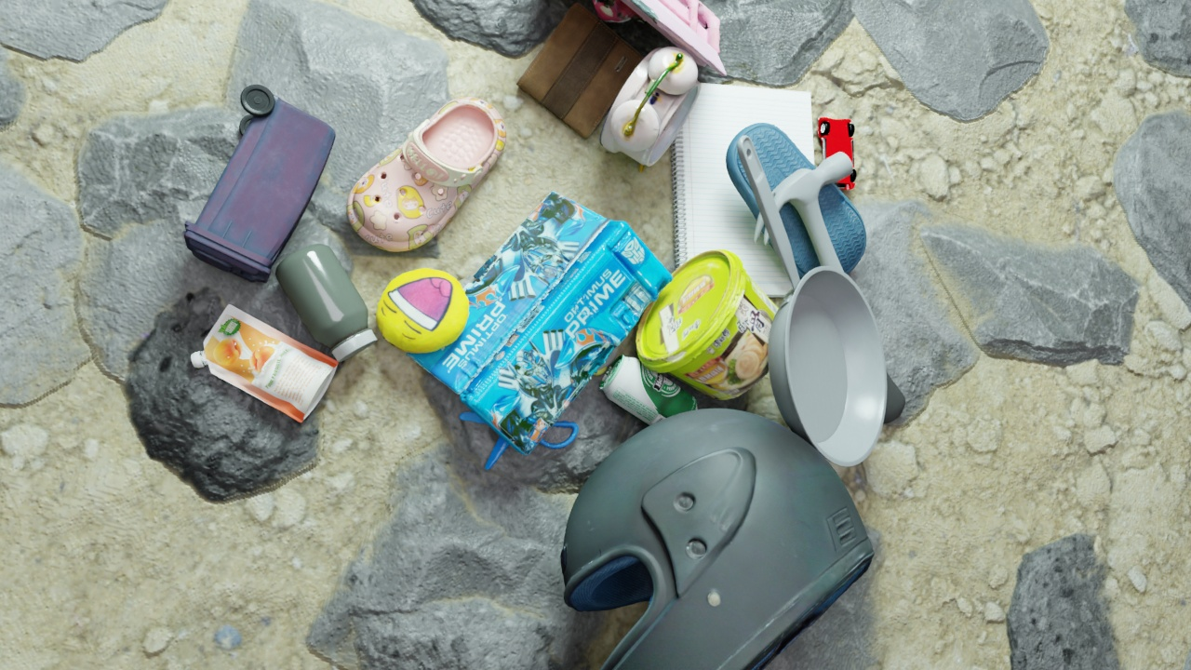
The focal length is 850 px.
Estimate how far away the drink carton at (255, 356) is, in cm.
82.5
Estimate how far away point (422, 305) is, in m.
0.833
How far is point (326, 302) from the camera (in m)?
0.800
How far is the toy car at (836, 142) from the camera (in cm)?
100.2
